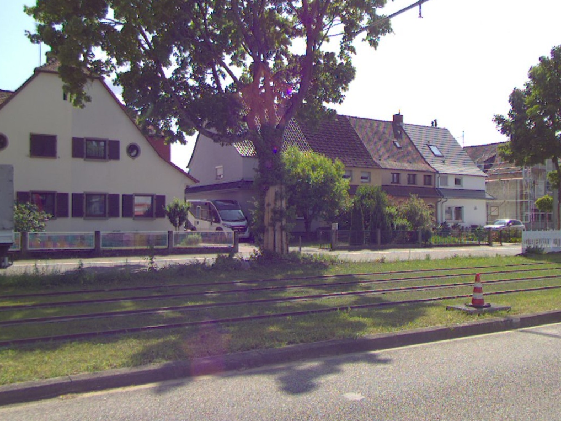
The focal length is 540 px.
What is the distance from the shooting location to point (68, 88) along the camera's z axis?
1674cm

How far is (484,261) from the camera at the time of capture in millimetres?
18622

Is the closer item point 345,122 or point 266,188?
point 266,188

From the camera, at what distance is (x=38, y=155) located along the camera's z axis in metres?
26.4

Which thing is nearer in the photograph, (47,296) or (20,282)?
(47,296)

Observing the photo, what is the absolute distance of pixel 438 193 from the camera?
47.8 m

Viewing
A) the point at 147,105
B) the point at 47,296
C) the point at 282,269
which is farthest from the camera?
the point at 147,105

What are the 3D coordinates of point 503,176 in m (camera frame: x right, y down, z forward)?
(22.36, -3.28, 55.49)

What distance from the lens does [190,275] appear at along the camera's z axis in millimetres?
13566

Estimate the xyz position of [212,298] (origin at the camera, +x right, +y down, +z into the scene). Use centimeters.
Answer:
(-123, 154, 981)

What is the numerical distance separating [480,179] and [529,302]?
44555 mm

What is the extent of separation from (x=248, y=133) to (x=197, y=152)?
2679cm

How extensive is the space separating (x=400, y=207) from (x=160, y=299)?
25450 mm

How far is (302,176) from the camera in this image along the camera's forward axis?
34.3 m

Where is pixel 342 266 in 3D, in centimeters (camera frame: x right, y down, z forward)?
(184, 159, 1628)

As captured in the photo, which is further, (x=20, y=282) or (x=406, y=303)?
(x=20, y=282)

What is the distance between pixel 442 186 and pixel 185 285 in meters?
40.0

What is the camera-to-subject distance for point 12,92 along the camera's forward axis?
25.8 m

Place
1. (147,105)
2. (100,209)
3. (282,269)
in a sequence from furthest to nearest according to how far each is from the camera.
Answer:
(100,209) → (147,105) → (282,269)

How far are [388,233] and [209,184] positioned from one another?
13.9 meters

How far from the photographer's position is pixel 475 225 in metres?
42.7

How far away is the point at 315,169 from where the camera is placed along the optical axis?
3446 cm

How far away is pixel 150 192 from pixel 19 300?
810 inches
